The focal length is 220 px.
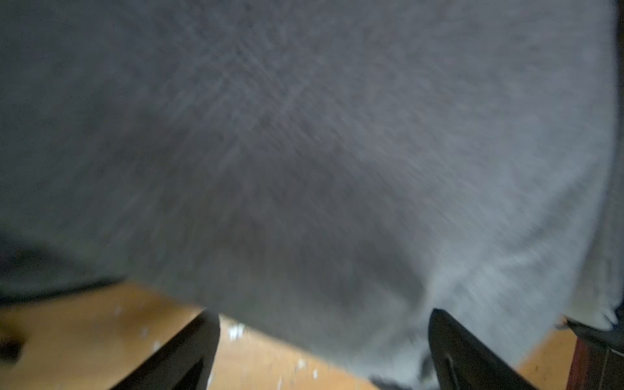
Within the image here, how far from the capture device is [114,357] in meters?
0.095

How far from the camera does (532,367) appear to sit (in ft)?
1.095

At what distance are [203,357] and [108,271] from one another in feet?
0.166

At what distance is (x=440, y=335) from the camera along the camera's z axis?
79 mm

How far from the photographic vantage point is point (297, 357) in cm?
13.8

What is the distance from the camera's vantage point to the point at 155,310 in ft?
0.330

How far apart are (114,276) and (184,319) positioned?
0.036 metres

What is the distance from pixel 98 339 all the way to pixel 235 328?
0.184 ft

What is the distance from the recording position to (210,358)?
0.308 feet

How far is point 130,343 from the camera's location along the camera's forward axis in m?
0.097

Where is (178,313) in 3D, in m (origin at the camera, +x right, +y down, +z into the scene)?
(-0.065, 0.054, 0.105)

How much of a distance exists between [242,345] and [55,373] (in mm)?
73

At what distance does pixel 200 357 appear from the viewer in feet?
0.286

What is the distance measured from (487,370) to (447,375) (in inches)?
0.77

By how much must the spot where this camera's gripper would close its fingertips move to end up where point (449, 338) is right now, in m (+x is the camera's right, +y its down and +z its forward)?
(0.046, -0.004, -0.021)

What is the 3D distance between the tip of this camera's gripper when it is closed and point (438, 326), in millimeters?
49

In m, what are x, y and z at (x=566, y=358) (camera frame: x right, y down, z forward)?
(0.494, 0.302, 0.425)

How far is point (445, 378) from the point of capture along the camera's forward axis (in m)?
0.078

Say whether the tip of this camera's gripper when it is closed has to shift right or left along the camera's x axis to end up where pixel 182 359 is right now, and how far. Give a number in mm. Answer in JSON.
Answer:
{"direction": "left", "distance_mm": 47}

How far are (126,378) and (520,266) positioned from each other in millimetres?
178

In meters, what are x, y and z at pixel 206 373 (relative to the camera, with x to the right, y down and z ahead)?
(-0.045, 0.070, 0.090)
